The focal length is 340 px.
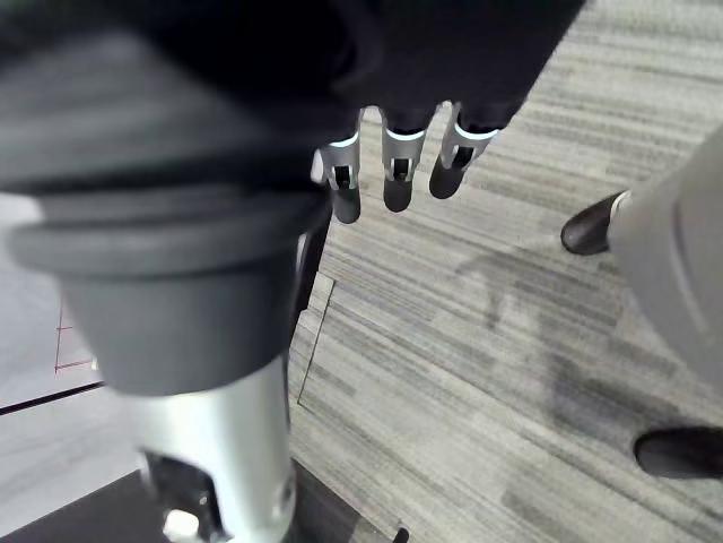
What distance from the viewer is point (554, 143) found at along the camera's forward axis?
0.573 meters

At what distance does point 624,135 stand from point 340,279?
1.868ft

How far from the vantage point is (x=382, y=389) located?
0.739m

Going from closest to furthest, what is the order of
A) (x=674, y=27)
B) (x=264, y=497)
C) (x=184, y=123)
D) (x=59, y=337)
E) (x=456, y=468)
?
(x=184, y=123) → (x=264, y=497) → (x=59, y=337) → (x=674, y=27) → (x=456, y=468)

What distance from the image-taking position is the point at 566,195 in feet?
1.858

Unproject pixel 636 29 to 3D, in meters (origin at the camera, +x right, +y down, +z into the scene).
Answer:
(0.439, -0.393, 0.510)

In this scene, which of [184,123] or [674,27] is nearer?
[184,123]

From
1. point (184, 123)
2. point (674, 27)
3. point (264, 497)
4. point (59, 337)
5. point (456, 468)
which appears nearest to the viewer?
point (184, 123)

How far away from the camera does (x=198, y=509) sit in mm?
61

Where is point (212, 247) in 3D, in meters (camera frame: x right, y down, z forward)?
(-0.019, -0.005, 0.047)

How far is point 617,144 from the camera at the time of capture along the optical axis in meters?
0.529

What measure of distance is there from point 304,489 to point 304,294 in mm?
500

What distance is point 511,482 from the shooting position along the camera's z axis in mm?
622

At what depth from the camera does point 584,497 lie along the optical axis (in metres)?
0.562

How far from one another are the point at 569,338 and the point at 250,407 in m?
0.640

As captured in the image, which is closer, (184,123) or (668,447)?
(184,123)

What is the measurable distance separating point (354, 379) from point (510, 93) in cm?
74.7

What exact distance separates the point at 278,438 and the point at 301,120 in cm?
5.9

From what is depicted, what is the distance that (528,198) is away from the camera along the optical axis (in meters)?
0.595

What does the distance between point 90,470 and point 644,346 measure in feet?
2.825

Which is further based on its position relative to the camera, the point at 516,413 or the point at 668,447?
the point at 516,413

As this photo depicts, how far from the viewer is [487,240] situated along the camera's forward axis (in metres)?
0.629

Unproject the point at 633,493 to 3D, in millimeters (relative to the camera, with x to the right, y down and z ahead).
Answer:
(445, 333, 527)
